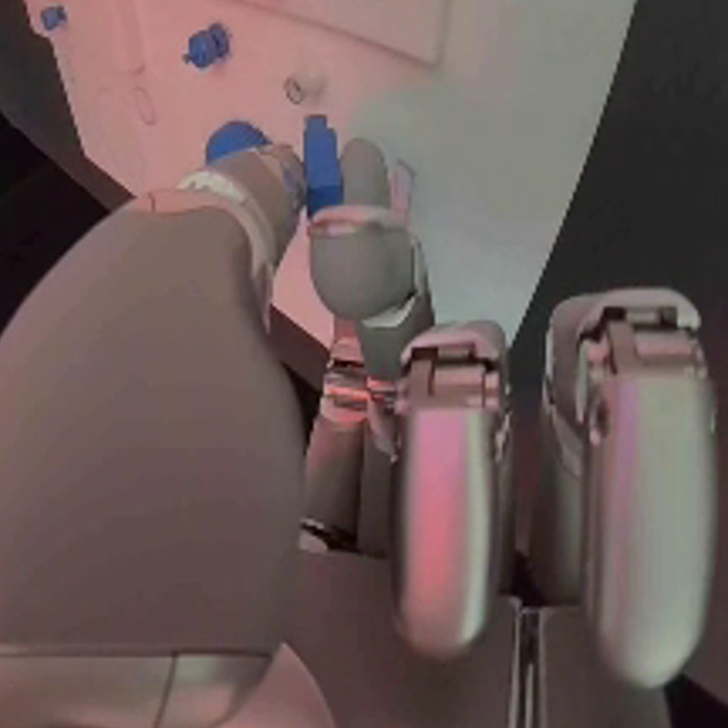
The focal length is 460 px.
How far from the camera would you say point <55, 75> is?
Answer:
302 millimeters
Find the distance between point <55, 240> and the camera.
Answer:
884 millimeters
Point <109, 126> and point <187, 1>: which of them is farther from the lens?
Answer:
Point <109, 126>
